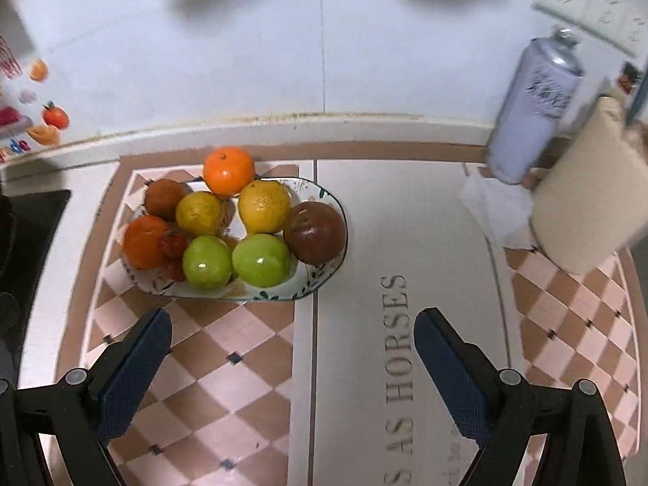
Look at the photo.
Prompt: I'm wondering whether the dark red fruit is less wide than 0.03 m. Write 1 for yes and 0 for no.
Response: 0

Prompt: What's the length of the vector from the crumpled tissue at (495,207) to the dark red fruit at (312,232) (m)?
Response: Somewhere around 0.27 m.

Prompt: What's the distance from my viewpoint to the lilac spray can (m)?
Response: About 0.29 m.

